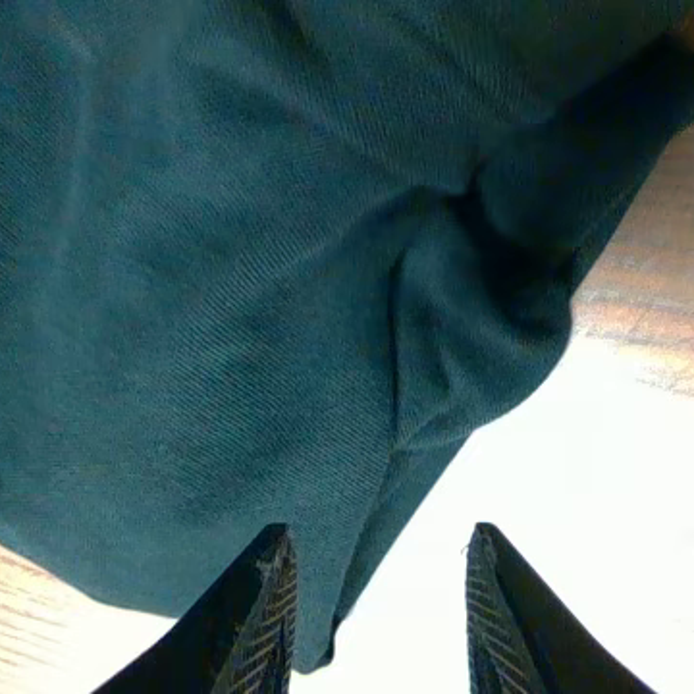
would 130mm of forward travel leave the gripper short of the dark cloth seen at x=201, y=230
(yes/no)
No.
Move the end effector until it points at the dark cloth seen at x=201, y=230 — how far in each direction, sideways and vertical? No need to be exact.
41mm to the left, then 36mm up.
